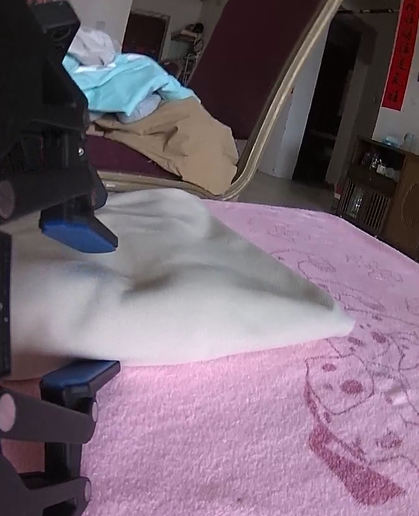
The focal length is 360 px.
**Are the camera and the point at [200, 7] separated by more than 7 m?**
no

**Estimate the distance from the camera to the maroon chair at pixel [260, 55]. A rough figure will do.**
0.6 m

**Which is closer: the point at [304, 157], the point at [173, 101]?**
the point at [173, 101]

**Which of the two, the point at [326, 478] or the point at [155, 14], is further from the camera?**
the point at [155, 14]

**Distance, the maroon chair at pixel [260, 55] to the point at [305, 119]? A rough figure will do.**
3.4 m

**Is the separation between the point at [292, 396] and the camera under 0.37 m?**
yes

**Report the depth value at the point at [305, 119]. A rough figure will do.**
3.6 m

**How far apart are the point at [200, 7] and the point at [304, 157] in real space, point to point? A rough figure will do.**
3.1 m

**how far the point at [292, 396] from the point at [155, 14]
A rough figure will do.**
5.8 m

